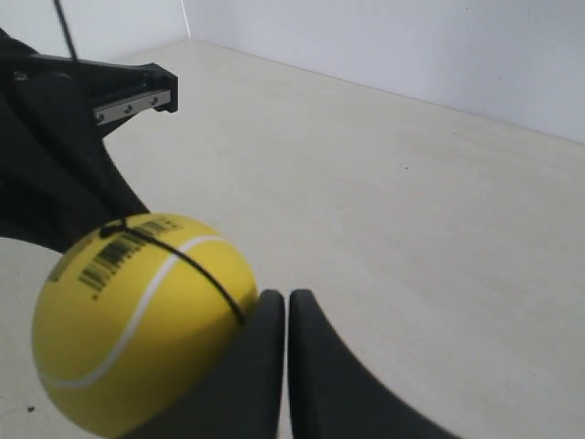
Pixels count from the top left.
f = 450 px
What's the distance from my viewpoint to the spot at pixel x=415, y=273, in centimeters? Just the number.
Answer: 31.5
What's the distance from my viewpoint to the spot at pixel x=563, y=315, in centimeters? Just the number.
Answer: 27.3
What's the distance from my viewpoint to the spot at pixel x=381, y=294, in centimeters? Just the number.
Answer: 30.2
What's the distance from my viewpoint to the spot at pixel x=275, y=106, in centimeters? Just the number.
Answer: 61.0
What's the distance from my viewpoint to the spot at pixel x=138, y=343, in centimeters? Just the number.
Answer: 8.9
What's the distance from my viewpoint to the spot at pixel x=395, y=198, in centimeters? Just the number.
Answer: 39.7
